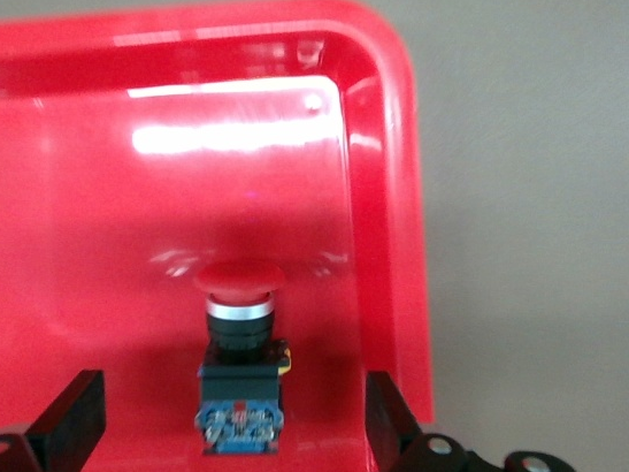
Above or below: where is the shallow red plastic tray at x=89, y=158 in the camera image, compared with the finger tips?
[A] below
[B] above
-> B
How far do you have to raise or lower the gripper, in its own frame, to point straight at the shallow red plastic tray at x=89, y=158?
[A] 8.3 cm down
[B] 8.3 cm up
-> B
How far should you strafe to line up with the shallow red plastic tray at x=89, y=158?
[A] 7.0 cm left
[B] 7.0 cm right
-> A
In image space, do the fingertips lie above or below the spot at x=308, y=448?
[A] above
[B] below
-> A
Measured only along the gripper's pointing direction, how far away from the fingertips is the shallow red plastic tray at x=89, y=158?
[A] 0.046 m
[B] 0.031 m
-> A
